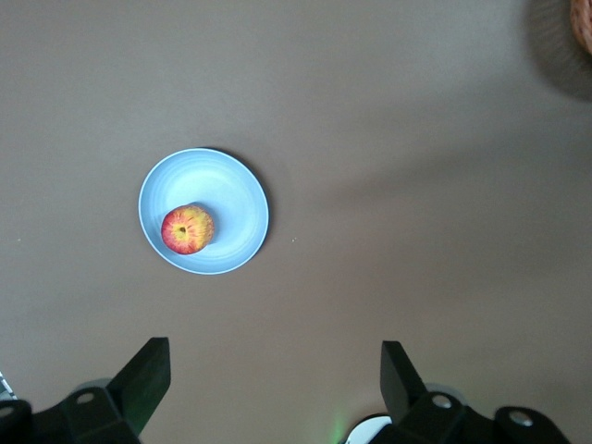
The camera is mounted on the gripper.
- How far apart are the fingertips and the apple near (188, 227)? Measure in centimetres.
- 38.3 centimetres from the fingertips.
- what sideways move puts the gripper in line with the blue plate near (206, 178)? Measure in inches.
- Something like 5.2 inches to the left.
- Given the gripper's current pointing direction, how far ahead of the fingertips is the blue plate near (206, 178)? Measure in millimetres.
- It's 395 millimetres.
